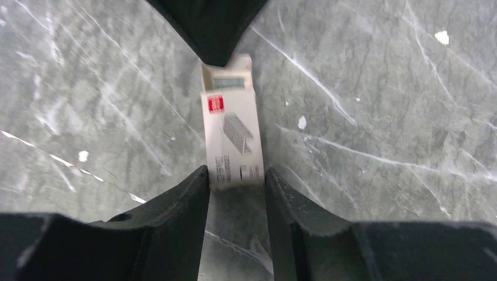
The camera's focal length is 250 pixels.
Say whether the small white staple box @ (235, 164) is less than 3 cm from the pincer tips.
yes
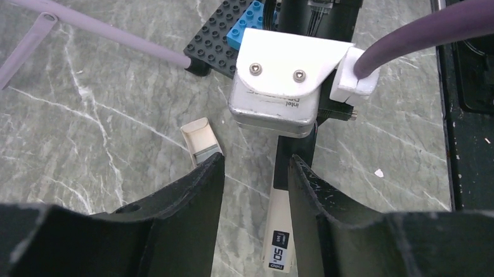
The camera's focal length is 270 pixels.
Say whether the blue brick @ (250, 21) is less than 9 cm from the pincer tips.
no
